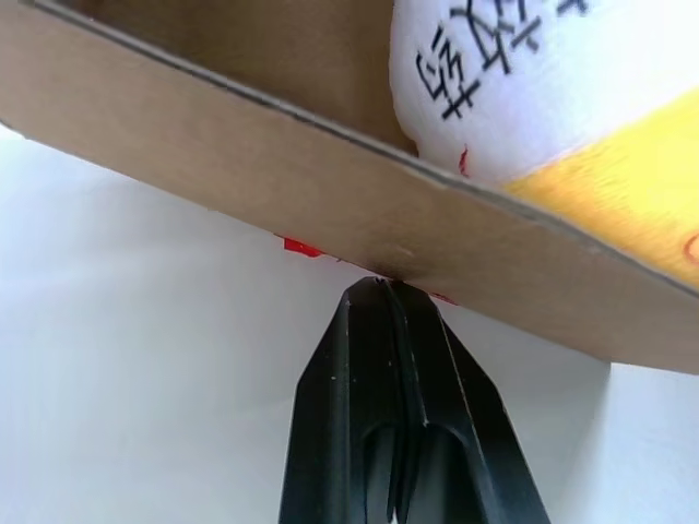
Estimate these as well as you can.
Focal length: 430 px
what is distance between the surface at (455, 86) and the surface at (683, 212)
[centimeters] A rough figure will do. Number only.
=> 4
How far is the surface at (452, 441) from me, looking through this camera in centimeters? A rough figure will do. Number only.
=> 6
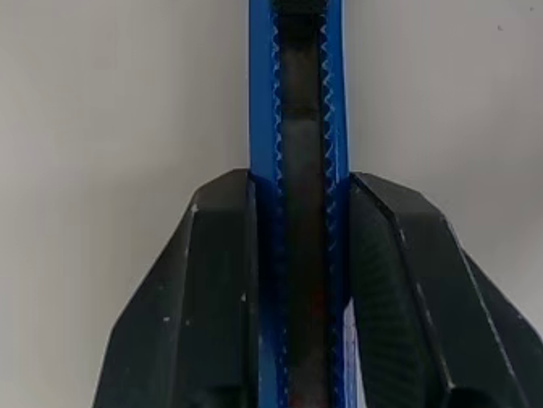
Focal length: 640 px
what is distance between the surface at (252, 107) and the surface at (406, 290)
[centimeters] A rough figure will do. Number only.
=> 4
How far is the surface at (409, 72) from me, looking through this camera in centimeters? A rough figure will do. Number only.
=> 10
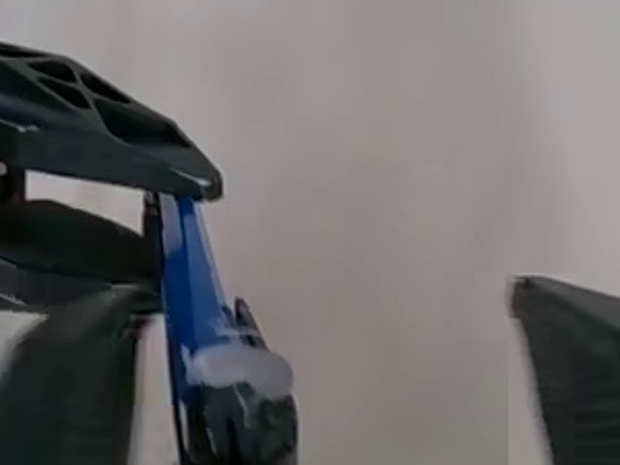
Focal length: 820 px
what is distance between the surface at (517, 203) and the surface at (129, 315)
[centimeters] A rough figure will do. Number only.
=> 15
How far is the surface at (129, 315) from me, looking through this camera in centimeters? A rough figure will do. Number only.
=> 10
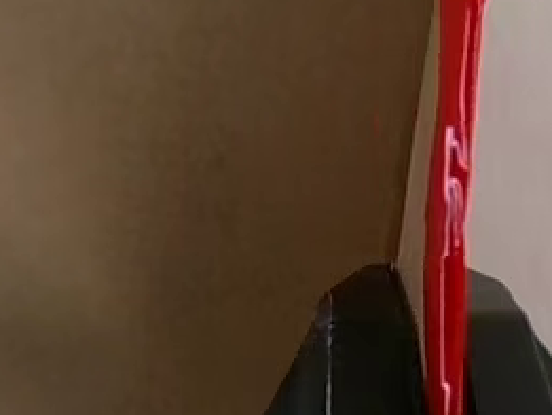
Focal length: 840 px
what is distance between the surface at (290, 39) and the surface at (502, 365)
[centimeters] A rough figure will do. Number only.
=> 6
How far is the surface at (28, 314) from me, looking through this camera in centimeters? A rough figure will do. Number only.
=> 12
